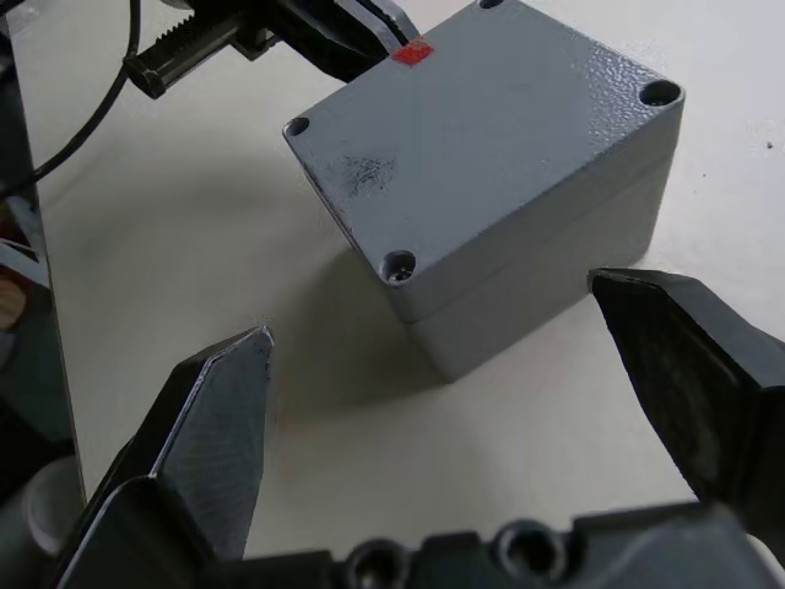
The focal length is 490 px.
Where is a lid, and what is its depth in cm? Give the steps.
Position in the image: (490, 136)
Endpoints: (334, 214), (598, 43)
Span in the image = √((598 − 334)² + (214 − 43)²) = 315 px
Actual span ≈ 8.1 cm
Depth = focal length × actual span ÷ span in the image = 490 × 8.1 ÷ 315 = 12.6 cm
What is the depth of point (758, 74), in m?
0.184
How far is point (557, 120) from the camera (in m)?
0.116
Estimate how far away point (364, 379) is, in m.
0.169
